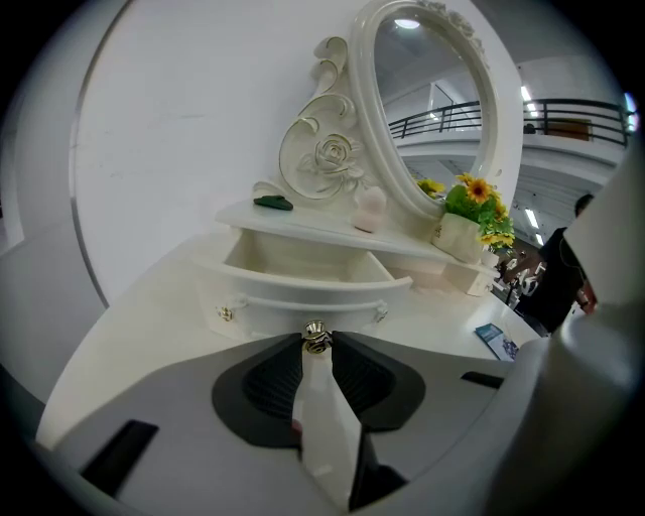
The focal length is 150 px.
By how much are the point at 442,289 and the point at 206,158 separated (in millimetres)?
625

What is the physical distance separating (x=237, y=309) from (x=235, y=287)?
2.0 cm

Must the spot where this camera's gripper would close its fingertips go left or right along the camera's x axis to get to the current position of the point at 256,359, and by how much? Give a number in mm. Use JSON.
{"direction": "left", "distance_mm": 39}

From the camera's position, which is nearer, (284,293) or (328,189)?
(284,293)

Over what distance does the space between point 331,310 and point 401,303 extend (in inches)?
7.10

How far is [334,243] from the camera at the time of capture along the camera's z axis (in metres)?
0.148

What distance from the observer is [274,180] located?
8.76 inches

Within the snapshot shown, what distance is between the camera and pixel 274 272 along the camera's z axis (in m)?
0.180

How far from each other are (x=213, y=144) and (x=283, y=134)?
17.9 centimetres

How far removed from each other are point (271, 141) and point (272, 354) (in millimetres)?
297

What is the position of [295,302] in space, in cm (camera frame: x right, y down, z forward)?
(-1.7, 3.1, 10.1)

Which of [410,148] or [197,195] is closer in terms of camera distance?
[197,195]

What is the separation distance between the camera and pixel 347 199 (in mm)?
262

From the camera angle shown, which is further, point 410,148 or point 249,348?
point 410,148

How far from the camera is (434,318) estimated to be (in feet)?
0.679

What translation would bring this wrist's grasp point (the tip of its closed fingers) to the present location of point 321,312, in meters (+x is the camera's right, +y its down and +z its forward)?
(-0.007, -0.014, -0.004)

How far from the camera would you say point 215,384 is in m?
0.042

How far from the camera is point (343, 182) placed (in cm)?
24.6

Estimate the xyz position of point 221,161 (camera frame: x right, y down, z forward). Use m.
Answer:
(-0.199, -0.194, 0.242)

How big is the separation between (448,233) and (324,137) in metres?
0.287

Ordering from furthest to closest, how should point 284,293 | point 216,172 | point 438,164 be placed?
point 438,164 > point 216,172 > point 284,293

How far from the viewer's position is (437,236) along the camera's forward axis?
0.894 ft

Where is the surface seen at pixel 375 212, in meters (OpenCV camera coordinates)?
(0.068, -0.057, 0.178)

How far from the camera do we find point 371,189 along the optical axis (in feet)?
0.576

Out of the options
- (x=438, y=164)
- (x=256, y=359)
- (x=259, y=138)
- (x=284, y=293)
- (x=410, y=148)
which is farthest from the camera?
(x=410, y=148)

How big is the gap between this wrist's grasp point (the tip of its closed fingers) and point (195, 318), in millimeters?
131

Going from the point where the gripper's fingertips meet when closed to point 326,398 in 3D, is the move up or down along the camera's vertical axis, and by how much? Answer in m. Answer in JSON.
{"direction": "down", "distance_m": 0.052}
